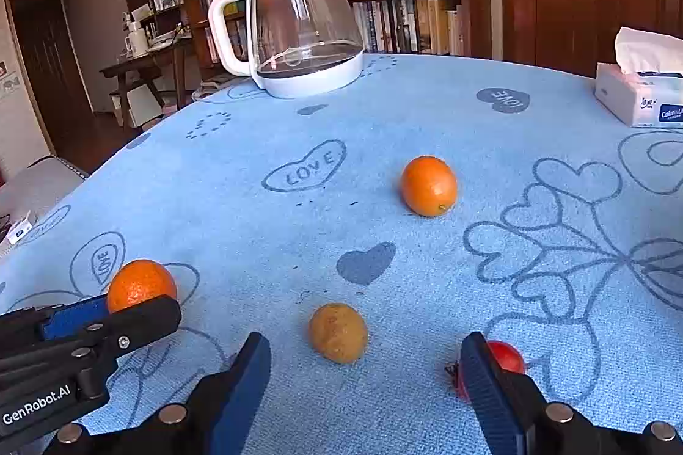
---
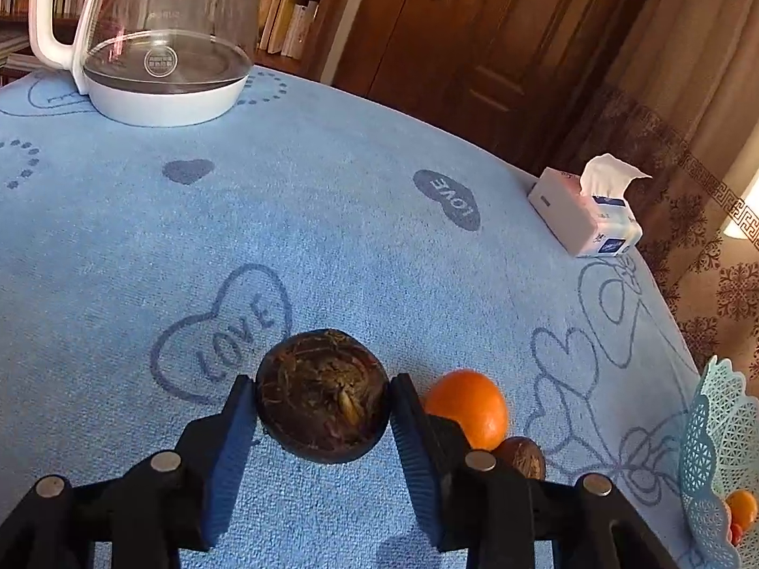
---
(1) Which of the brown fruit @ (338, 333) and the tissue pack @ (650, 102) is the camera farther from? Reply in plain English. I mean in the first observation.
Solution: In terms of distance to the camera, between the brown fruit @ (338, 333) and the tissue pack @ (650, 102) the larger belongs to the tissue pack.
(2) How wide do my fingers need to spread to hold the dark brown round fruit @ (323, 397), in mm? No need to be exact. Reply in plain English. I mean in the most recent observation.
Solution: The dark brown round fruit @ (323, 397) has a width of 37 millimetres.
